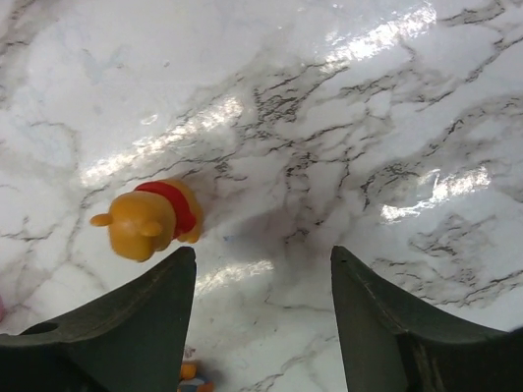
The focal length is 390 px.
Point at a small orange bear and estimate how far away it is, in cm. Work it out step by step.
Pixel: (158, 213)
Opposite edges: (136, 188), (159, 250)
Size in pixels = √((159 − 136)² + (250 − 188)²) = 66 px
Physical size ≈ 2.4 cm
Depth = focal length × physical size / size in pixels = 390 × 2.4 / 66 = 14.2 cm
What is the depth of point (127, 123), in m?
0.171
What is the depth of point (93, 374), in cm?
6.8
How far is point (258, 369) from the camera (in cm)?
19.2
